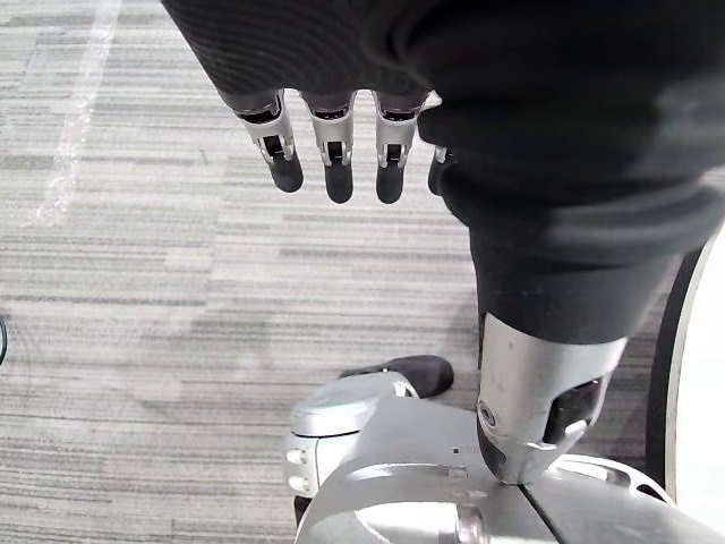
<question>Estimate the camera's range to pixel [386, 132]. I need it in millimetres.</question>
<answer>about 154 mm</answer>
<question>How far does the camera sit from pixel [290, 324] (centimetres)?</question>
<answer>about 57.4 cm</answer>
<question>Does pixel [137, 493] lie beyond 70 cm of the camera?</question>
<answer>no</answer>
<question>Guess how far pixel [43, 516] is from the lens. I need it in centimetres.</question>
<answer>about 50.7 cm</answer>
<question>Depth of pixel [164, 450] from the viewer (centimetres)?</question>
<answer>about 52.6 cm</answer>
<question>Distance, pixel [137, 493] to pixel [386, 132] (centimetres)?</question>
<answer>about 63.6 cm</answer>
